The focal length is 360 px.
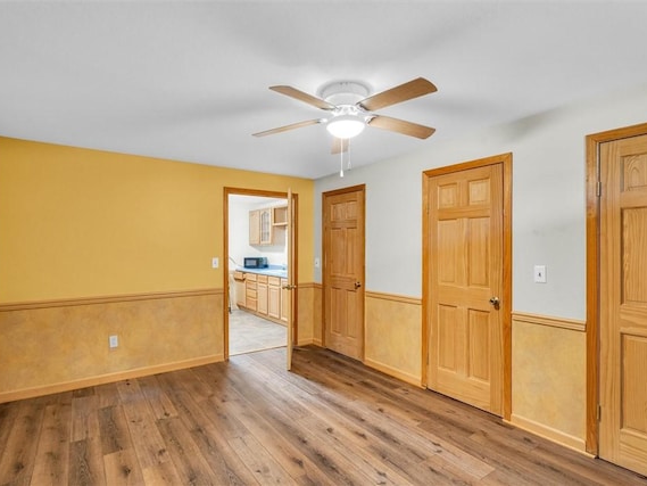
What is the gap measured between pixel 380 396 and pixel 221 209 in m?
2.65

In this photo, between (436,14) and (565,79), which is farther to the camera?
(565,79)

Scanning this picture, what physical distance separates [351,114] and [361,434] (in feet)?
7.17

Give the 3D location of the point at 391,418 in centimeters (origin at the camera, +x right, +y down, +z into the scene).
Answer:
(54, 138, 283)

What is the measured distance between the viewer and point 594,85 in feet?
7.05

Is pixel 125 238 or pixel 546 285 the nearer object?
pixel 546 285

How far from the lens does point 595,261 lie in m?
2.32

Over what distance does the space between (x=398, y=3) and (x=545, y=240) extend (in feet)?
6.46

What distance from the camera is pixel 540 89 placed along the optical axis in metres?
2.19

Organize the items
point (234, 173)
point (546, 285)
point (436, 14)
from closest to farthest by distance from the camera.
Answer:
point (436, 14)
point (546, 285)
point (234, 173)

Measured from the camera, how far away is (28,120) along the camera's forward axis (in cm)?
262

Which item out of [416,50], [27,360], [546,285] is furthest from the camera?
[27,360]

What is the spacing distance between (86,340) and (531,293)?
3911 mm

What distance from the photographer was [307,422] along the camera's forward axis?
2.75m

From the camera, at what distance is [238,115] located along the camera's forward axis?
254cm

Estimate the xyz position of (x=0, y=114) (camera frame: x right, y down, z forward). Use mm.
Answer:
(-2287, -911, 2498)

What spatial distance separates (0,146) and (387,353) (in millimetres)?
4063

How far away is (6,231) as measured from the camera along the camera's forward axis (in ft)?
9.91

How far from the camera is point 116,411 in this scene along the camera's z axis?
2.91 m

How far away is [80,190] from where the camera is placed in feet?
11.0

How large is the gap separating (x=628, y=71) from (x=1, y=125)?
4212mm

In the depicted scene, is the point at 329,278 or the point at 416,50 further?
the point at 329,278

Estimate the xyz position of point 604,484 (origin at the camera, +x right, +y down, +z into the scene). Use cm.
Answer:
(161, 138, 208)
